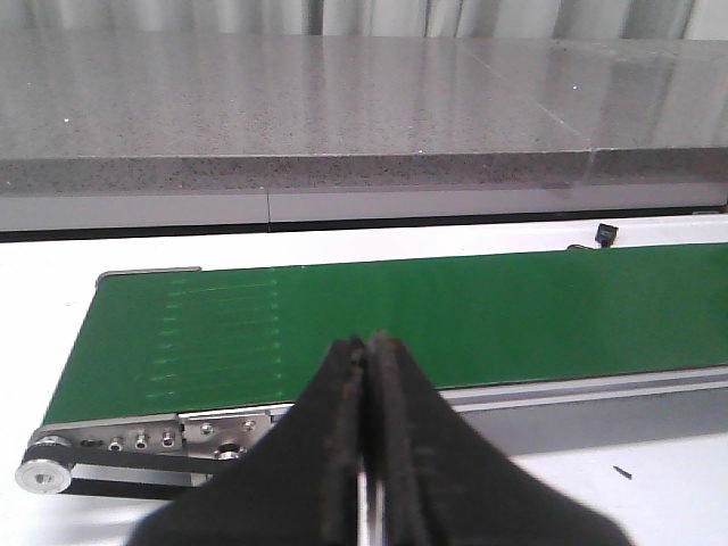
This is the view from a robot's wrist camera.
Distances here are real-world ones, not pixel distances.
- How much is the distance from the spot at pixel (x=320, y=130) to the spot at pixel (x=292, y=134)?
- 37 mm
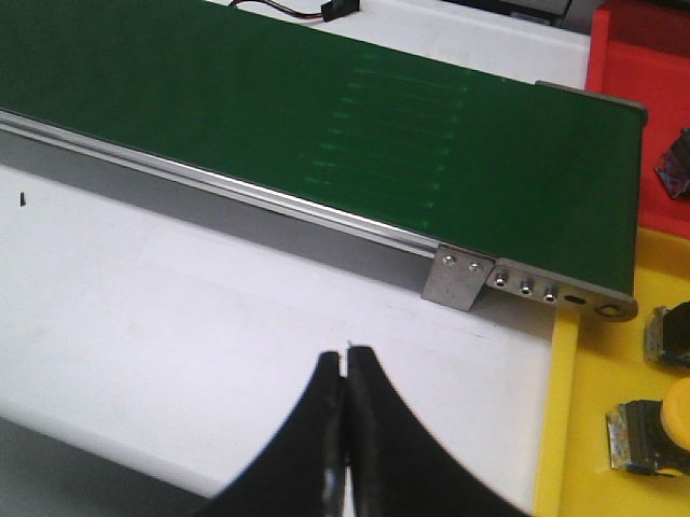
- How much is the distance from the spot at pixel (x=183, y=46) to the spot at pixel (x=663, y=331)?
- 373 mm
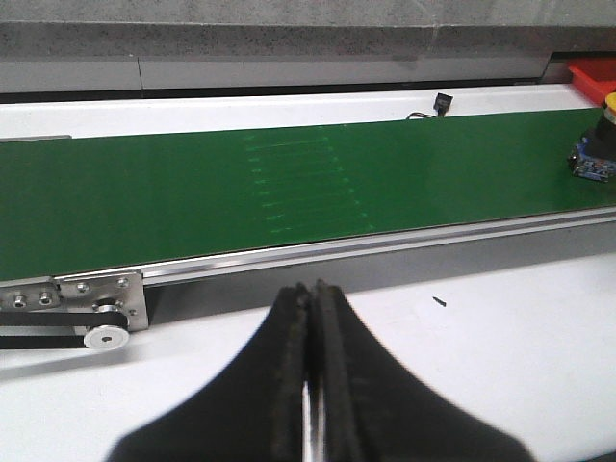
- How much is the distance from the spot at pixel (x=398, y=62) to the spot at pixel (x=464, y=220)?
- 341 mm
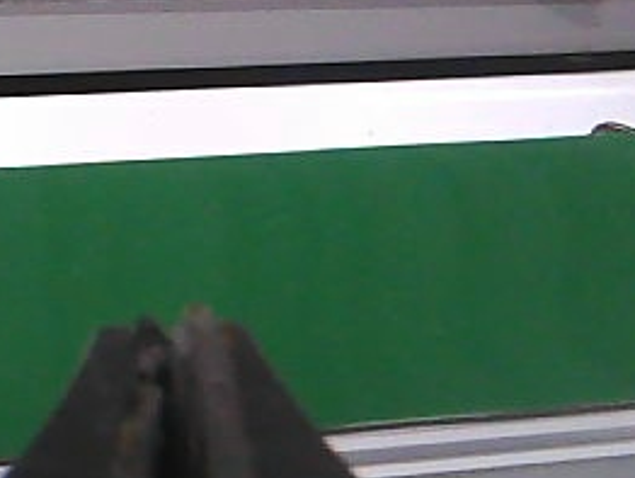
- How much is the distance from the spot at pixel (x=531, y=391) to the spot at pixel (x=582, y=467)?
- 90 mm
